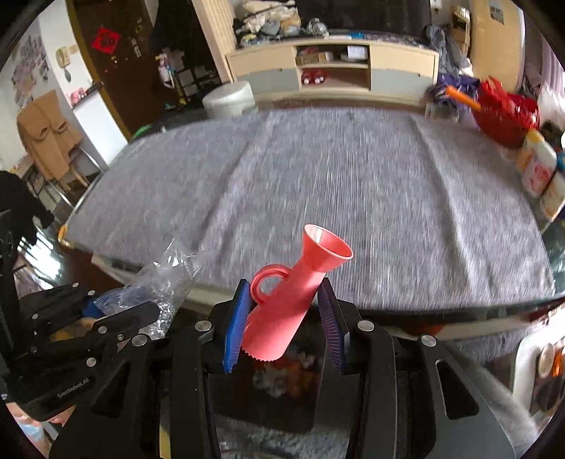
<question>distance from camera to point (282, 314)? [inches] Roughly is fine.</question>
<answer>Approximately 4 inches</answer>
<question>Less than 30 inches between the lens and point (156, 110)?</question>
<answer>Nope</answer>
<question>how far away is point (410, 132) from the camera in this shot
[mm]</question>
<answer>Approximately 317 millimetres</answer>
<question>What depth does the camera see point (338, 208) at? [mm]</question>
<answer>Approximately 247 millimetres</answer>
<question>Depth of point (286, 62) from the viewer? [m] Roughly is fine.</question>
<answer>Approximately 1.16 metres</answer>
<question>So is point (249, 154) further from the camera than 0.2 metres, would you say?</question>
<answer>Yep</answer>
